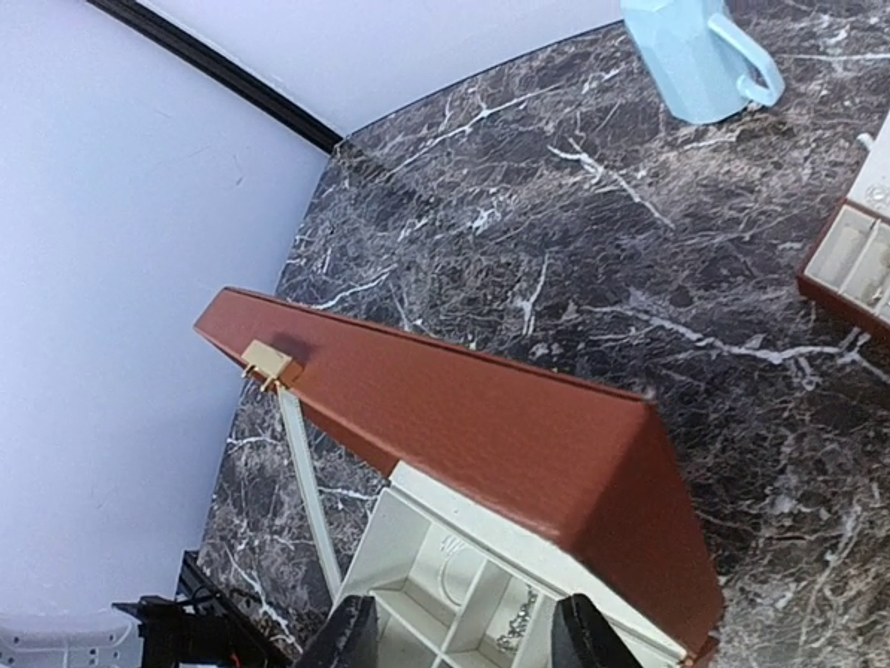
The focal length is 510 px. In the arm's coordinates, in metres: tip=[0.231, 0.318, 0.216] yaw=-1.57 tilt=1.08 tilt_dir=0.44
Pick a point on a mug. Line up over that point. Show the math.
Mug: at (701, 60)
Spot straight below the gripper: (704, 591)
Offset right in the image: about 0.096 m
Offset up in the image: about 0.317 m
Image right, in the arm's axes = (cos(yaw), sin(yaw)) = (cos(-1.57), sin(-1.57)) = (0.001, -1.000)
Image up, in the arm's axes = (-sin(yaw), cos(yaw)) = (1.000, 0.001)
Move = offset right * image right + offset up * image up = 0.096 * (0.001, -1.000) + 0.317 * (1.000, 0.001) = (0.317, -0.096) m
Goal = tip + move = (0.231, 0.318) + (0.317, -0.096) = (0.548, 0.222) m
Distance to move = sqrt(0.317^2 + (-0.096)^2) = 0.331 m
Already lined up (within 0.02 m)? 0.331 >= 0.02, so no
